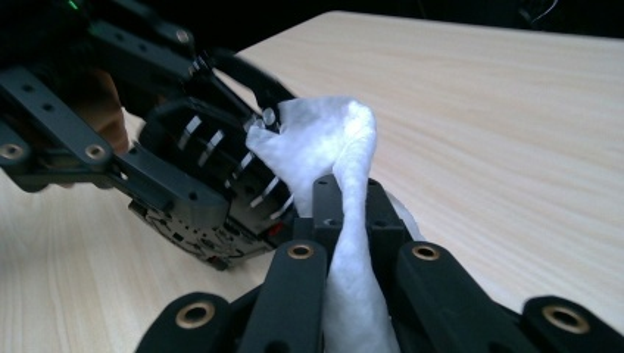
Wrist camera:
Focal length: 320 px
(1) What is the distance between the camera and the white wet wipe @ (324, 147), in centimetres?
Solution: 12.1 centimetres.
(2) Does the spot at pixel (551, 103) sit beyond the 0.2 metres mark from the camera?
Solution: Yes.
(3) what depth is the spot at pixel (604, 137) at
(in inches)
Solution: 8.8 inches.
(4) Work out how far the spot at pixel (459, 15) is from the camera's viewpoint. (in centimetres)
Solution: 133.7 centimetres.
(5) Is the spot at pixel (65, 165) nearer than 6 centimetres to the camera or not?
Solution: No.
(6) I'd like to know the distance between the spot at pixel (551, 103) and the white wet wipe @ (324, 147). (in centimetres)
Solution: 24.6 centimetres.
